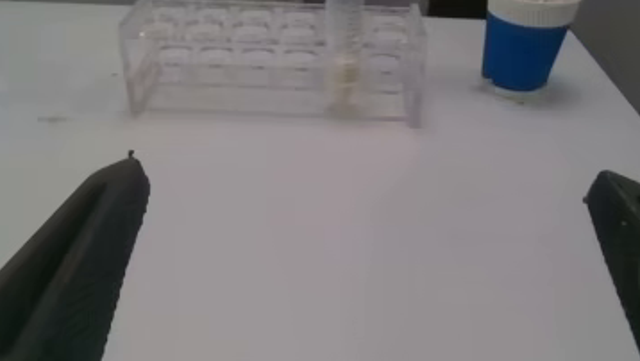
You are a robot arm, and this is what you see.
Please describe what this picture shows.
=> Two dark gripper fingers extend over a pale tabletop, with a clear plastic rack holding a translucent tube and a blue and white container toward the back.
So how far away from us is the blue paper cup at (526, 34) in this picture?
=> 19.2 in
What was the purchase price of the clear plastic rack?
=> The purchase price of the rack cannot be determined from the photo.
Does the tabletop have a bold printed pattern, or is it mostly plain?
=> The tabletop is mostly plain.
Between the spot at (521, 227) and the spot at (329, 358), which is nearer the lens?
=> the spot at (329, 358)
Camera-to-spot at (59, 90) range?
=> 20.3 in
